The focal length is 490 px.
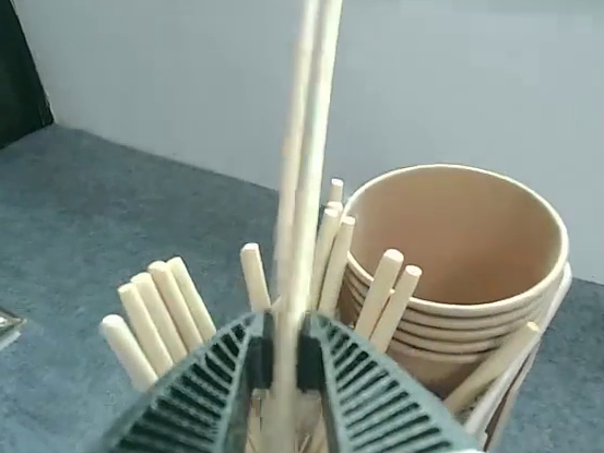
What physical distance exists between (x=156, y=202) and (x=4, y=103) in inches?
10.16

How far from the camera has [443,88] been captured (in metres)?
0.370

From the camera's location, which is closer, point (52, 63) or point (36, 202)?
point (36, 202)

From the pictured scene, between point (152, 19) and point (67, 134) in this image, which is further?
point (67, 134)

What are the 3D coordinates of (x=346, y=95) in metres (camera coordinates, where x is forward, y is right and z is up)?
(0.418, 0.038, 0.112)

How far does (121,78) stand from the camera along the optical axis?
1.821 feet

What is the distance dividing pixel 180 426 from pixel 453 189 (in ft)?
0.502

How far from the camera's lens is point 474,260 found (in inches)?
8.40

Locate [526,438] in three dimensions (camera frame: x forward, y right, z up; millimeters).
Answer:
(292, 135, -127)

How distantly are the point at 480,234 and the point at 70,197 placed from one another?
45.4 cm

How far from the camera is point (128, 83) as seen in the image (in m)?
0.555

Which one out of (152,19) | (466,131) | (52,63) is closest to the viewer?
(466,131)

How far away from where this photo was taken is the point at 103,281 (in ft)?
1.381

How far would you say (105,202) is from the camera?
51.7 cm

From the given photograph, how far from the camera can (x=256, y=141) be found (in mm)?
501

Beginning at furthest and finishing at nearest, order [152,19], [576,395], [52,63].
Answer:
[52,63]
[152,19]
[576,395]

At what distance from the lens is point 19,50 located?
0.602 m

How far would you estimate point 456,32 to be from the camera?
34.3cm

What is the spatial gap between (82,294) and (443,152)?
0.315 meters

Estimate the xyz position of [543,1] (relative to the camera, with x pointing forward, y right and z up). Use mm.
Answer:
(303, 151, 141)

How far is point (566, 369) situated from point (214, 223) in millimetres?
321

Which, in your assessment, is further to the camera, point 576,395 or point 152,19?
point 152,19
